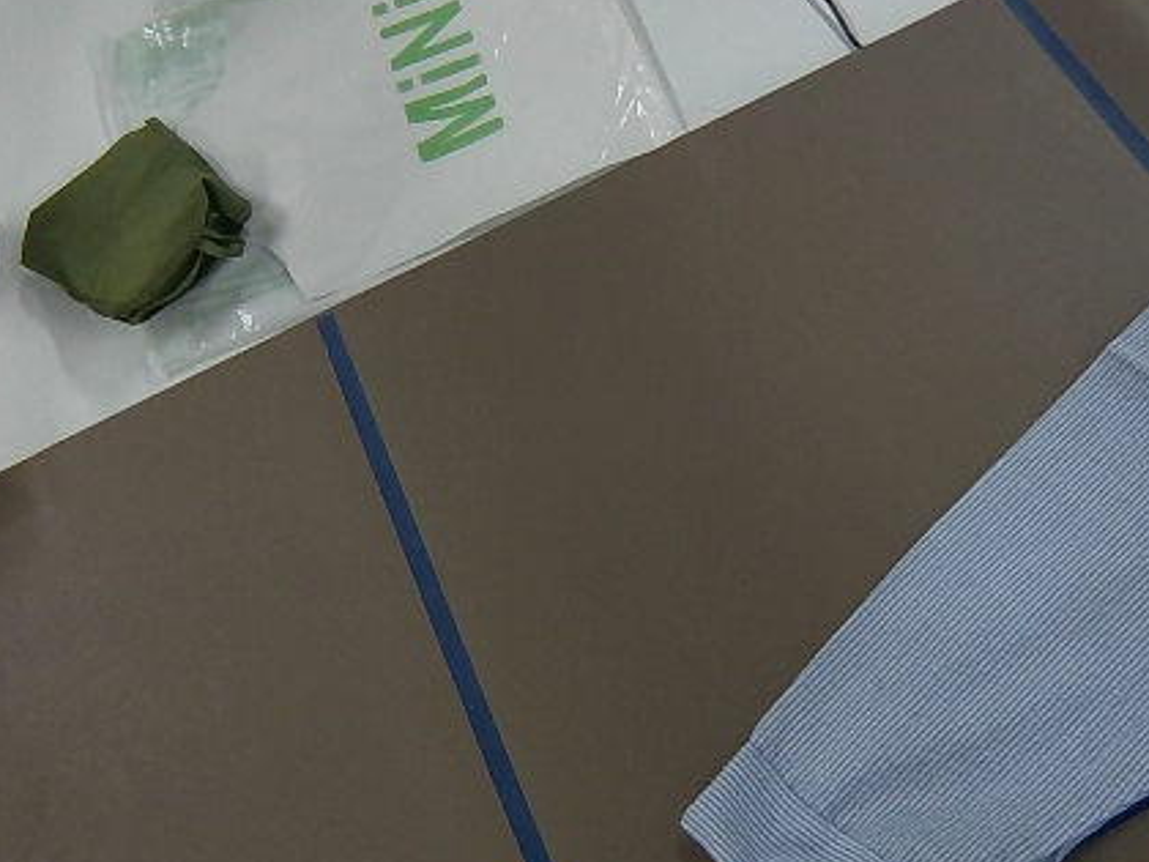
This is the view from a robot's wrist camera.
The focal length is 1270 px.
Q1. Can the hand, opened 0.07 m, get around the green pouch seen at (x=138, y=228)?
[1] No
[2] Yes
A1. [1]

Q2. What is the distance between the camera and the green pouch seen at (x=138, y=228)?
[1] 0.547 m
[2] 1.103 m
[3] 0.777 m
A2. [3]

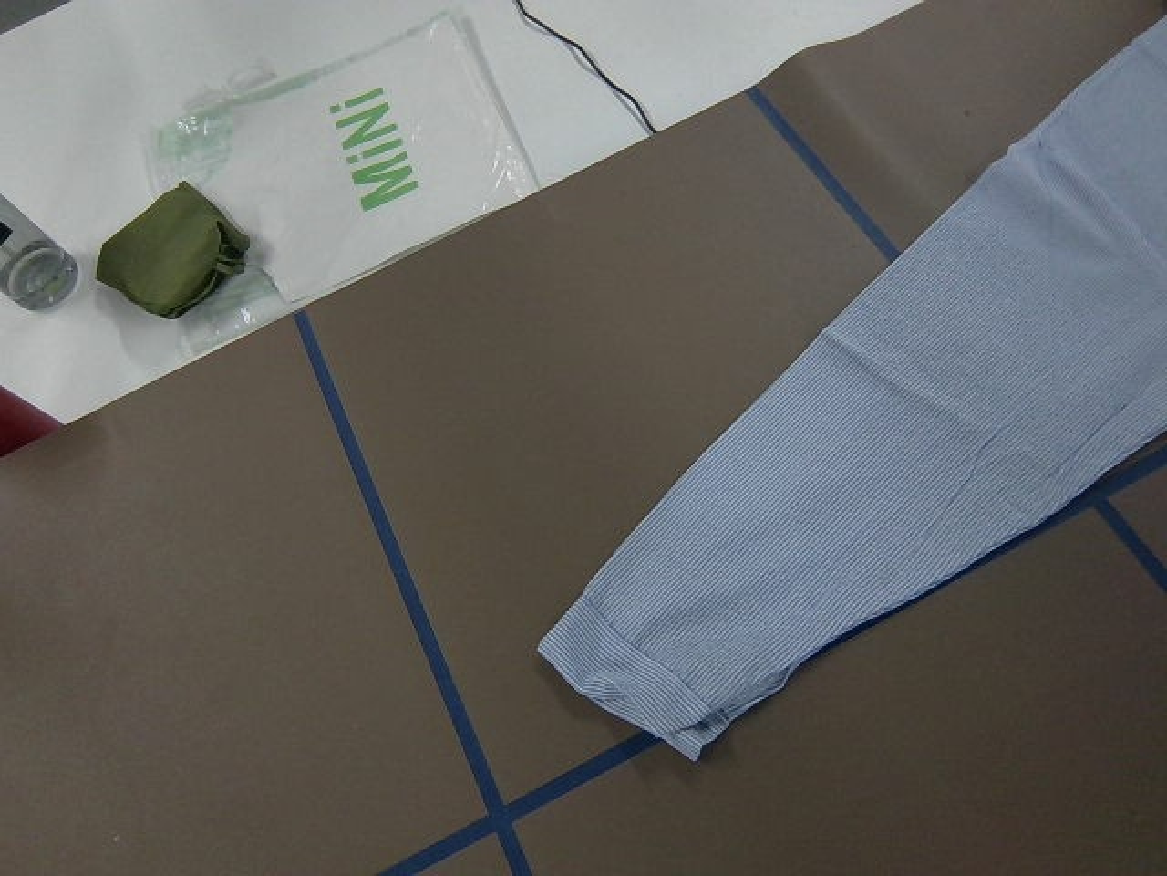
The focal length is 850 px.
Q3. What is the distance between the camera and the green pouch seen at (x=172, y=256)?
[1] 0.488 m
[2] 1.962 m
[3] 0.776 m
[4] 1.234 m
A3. [3]

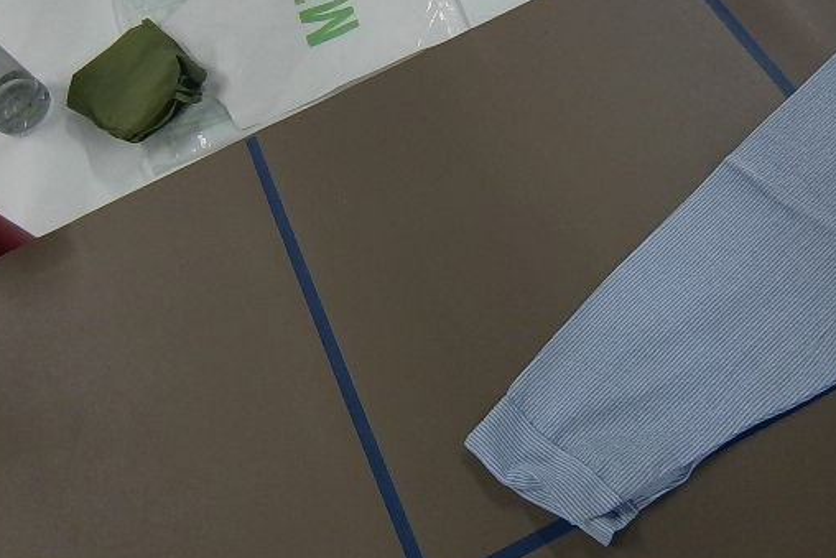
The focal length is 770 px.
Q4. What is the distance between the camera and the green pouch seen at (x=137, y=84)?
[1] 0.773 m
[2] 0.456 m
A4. [1]

